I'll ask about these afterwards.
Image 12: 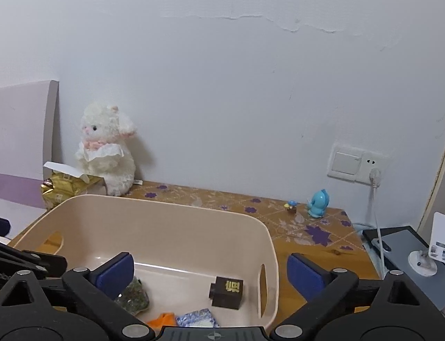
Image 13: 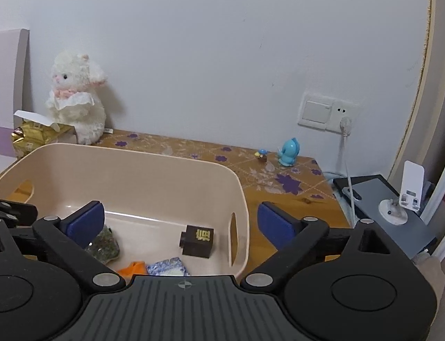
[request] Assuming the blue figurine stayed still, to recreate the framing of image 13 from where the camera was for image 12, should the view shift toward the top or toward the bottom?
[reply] toward the bottom
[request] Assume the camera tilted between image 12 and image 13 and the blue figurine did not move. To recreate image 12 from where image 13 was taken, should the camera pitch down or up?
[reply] up
